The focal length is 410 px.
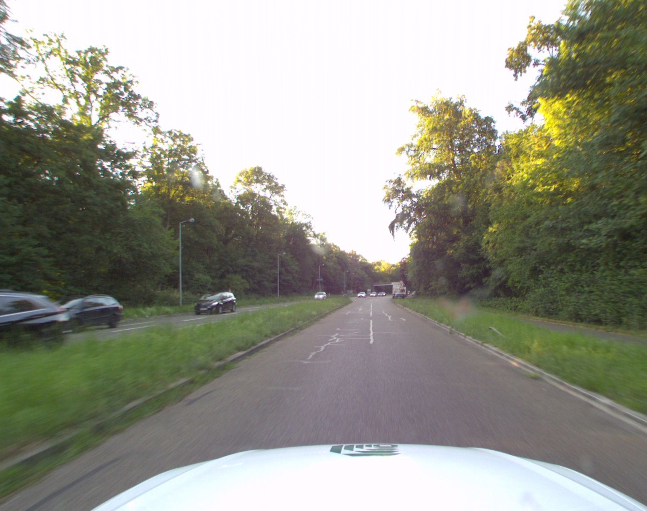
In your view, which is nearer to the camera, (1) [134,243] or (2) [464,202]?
(1) [134,243]

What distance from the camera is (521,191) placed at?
19.9 meters

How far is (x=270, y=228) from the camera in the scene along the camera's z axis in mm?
74743

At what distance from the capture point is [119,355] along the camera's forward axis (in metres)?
6.93

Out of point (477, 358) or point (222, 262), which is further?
point (222, 262)

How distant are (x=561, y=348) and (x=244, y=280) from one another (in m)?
54.4

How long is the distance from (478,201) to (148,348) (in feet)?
110

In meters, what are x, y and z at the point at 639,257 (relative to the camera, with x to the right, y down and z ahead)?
(9.70, 0.06, 11.90)

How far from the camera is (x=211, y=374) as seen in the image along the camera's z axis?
7.61 m

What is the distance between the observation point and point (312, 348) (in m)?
11.1

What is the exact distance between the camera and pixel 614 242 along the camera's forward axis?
1297cm

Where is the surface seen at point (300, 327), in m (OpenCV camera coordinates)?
(-0.87, 2.92, 16.93)

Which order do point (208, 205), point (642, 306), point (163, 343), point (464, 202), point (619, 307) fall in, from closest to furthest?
point (163, 343) → point (642, 306) → point (619, 307) → point (464, 202) → point (208, 205)

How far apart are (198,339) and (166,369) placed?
3650mm

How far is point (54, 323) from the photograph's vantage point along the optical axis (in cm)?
818

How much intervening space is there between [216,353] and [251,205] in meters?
69.2

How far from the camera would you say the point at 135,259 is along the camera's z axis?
30617mm

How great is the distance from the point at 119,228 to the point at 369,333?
25.7 metres

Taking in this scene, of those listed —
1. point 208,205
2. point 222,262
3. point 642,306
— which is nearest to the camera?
point 642,306

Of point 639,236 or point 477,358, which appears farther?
point 639,236

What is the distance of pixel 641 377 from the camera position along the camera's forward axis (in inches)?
217

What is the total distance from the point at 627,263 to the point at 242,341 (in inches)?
471

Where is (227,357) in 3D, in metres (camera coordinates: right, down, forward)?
(-1.88, 2.04, 8.36)
